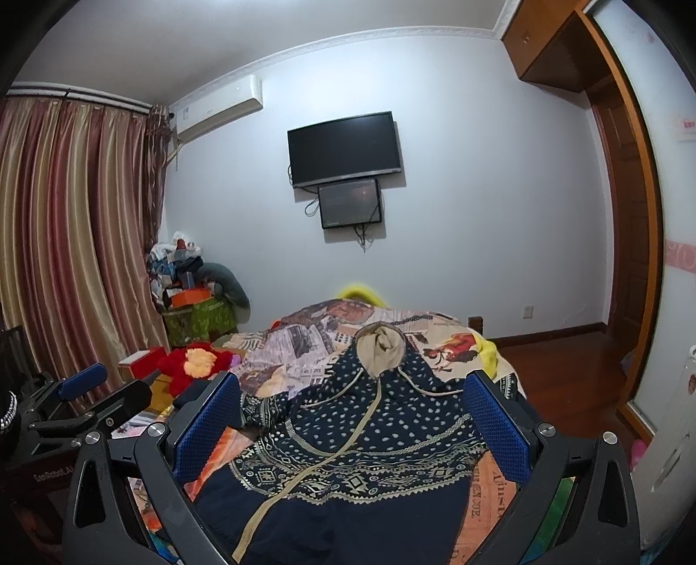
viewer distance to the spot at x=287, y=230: 1.85 metres.
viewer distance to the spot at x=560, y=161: 1.34 metres.
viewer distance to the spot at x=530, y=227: 1.53 metres.
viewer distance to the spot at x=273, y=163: 1.74 metres.
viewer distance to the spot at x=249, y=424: 0.54 metres.
